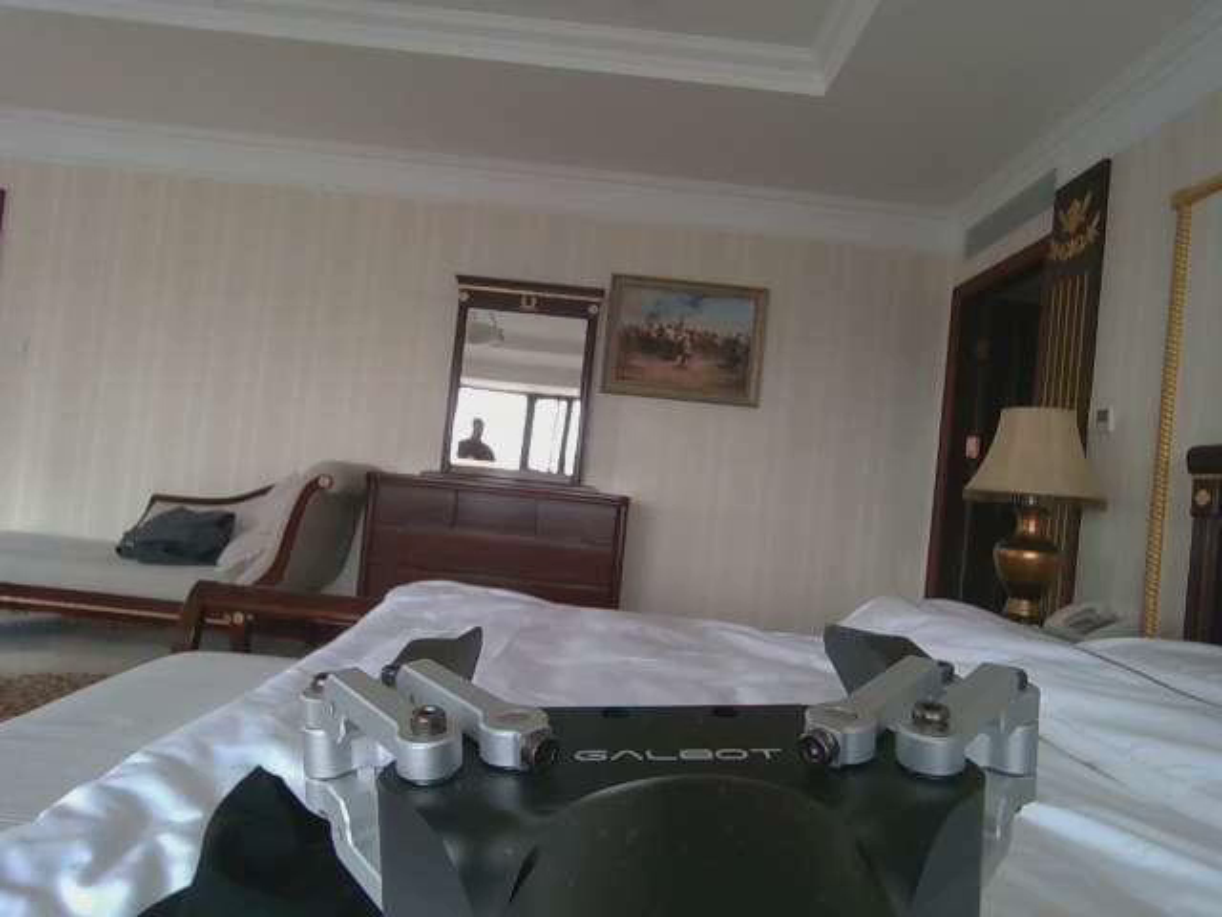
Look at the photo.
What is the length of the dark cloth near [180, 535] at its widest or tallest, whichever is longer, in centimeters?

44 cm

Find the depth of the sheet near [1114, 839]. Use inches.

29 in

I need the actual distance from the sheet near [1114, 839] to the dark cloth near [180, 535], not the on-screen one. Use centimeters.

337 cm

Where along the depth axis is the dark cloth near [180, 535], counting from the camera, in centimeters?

317 cm

